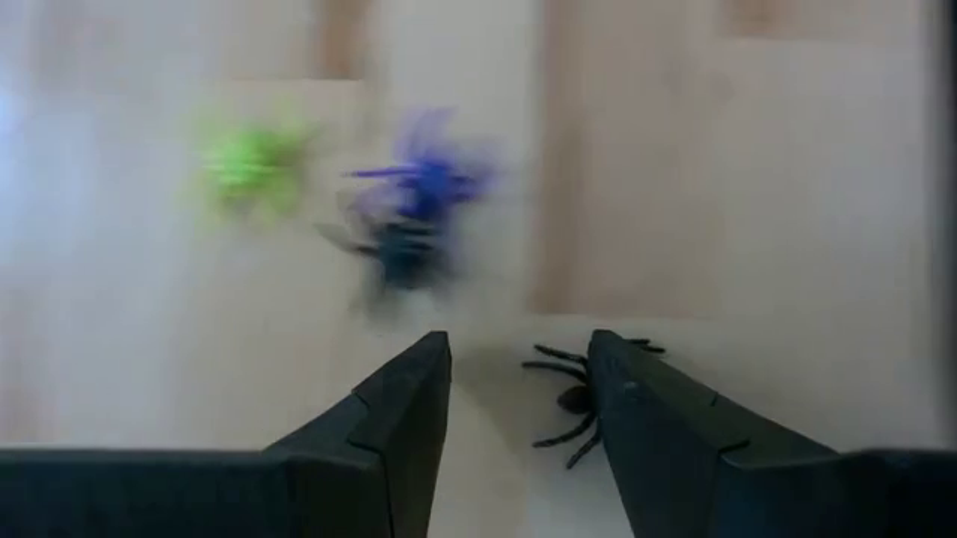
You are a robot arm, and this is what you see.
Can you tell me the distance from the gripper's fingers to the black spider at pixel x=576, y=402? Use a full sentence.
The Euclidean distance from the gripper fingertips to the black spider at pixel x=576, y=402 is 15 millimetres.
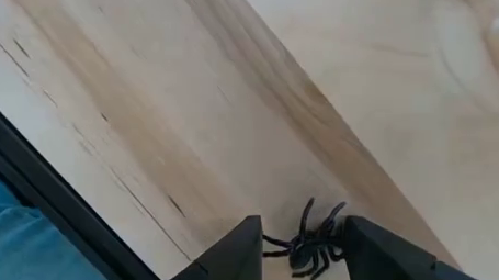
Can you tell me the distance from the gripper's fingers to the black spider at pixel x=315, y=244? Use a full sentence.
The Euclidean distance from the gripper fingertips to the black spider at pixel x=315, y=244 is 8 millimetres.
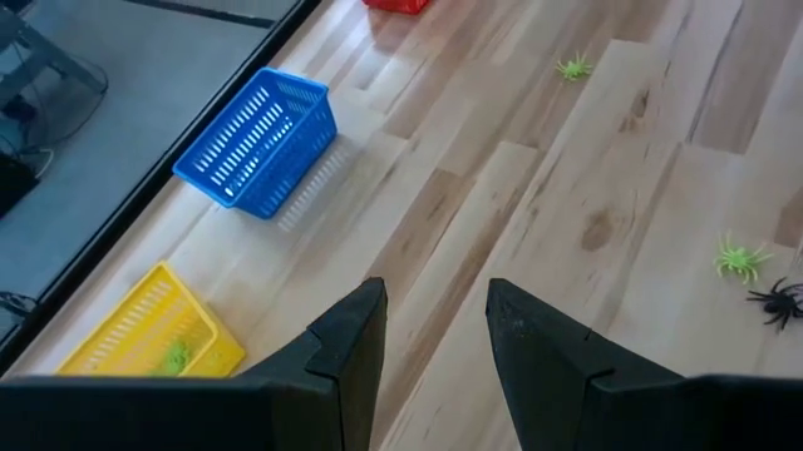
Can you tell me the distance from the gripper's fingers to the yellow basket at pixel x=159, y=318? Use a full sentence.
The Euclidean distance from the gripper fingertips to the yellow basket at pixel x=159, y=318 is 362 millimetres.
